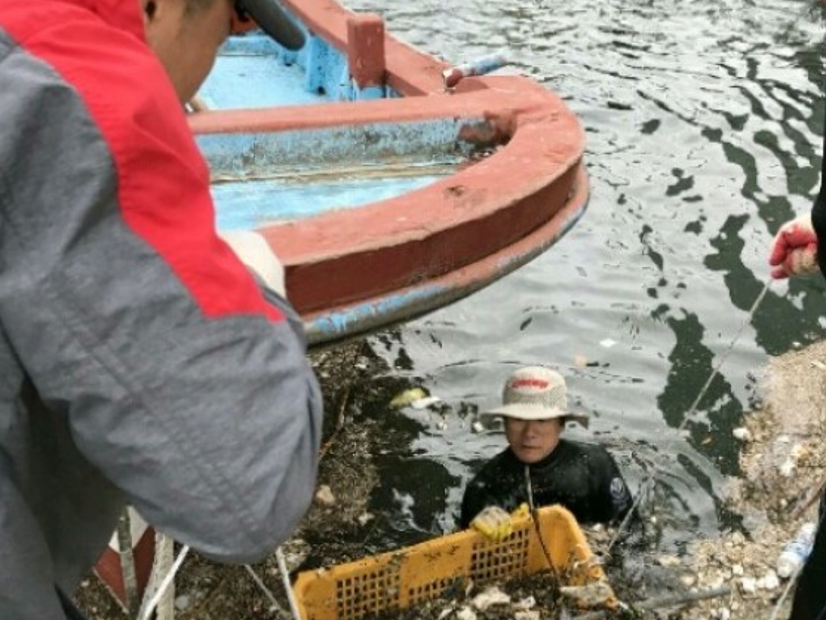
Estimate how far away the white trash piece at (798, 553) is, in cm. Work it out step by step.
Opposite edges: (816, 523), (778, 577)
Actual size: about 26.6 cm
Size in the image = sqrt((816 - 778)^2 + (577 - 523)^2) = 66 px
Focal length: about 930 px
Depth = focal length * actual size / size in the image = 930 * 26.6 / 66 = 374.8 cm
